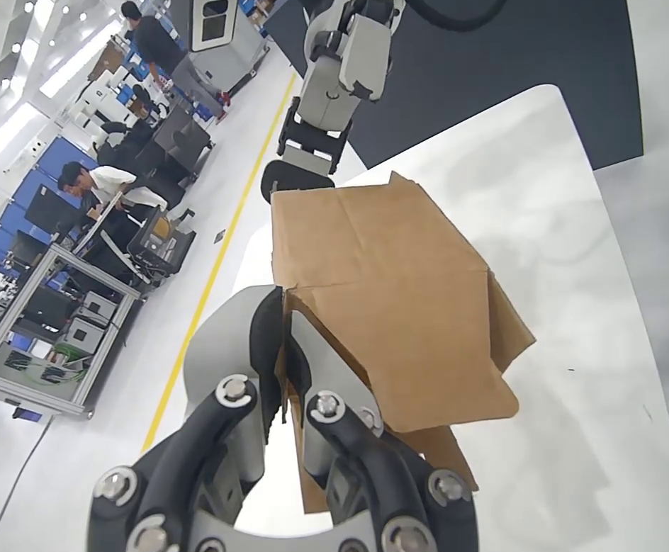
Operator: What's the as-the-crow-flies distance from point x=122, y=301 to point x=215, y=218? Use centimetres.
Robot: About 108.3cm, straight-line.
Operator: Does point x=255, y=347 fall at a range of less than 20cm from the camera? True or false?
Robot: True.
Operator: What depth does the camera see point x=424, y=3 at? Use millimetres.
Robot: 217mm.
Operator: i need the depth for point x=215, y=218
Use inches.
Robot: Its depth is about 113.9in.
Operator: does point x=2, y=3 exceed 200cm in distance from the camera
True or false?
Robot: True.
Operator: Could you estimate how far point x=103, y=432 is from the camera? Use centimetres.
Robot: Looks like 203.4cm.
